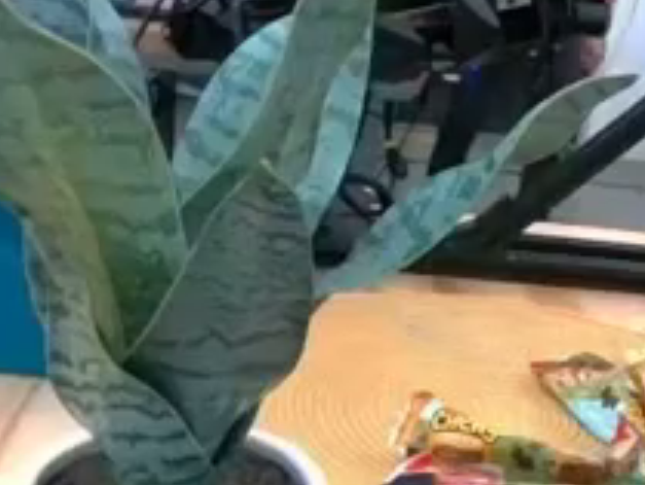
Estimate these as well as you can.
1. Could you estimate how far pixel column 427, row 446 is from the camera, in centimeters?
46.3 centimeters
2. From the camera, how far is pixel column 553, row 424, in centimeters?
53.1 centimeters
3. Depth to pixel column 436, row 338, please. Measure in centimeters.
63.6 centimeters
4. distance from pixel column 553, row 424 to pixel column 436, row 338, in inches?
4.9 inches
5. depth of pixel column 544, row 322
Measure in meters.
0.680 meters
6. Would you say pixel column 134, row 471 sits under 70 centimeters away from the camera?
yes
